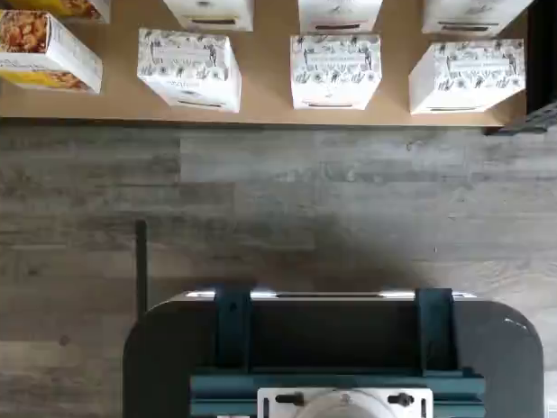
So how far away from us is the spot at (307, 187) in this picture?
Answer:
38.5 inches or so.
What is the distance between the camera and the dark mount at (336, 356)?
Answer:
Approximately 25.1 inches.
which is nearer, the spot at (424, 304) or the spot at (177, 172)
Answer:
Closer: the spot at (424, 304)
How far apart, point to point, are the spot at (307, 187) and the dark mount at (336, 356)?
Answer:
About 15.8 inches.
